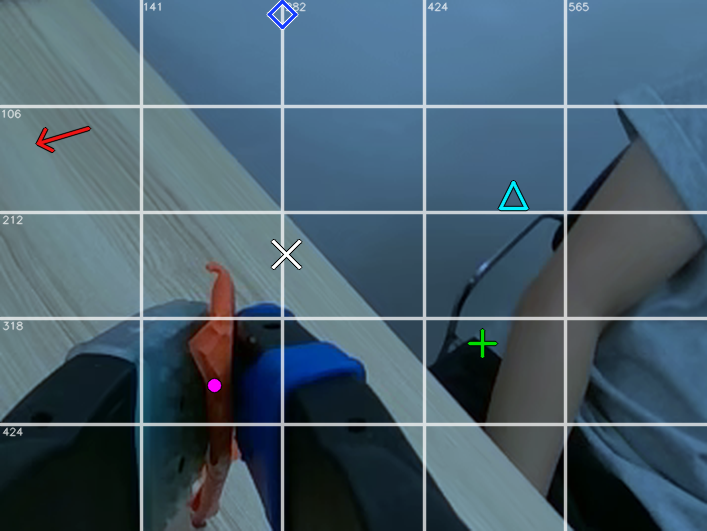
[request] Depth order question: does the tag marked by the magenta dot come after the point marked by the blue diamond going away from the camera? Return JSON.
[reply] {"result": false}
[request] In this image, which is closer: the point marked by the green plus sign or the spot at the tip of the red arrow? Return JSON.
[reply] {"result": "spot at the tip of the red arrow"}
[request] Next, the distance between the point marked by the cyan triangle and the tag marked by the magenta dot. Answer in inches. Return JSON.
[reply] {"result_in": 37.7}
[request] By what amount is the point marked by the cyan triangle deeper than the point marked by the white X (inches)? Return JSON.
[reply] {"result_in": 17.0}
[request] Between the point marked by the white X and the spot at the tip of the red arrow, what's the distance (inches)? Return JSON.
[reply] {"result_in": 8.3}
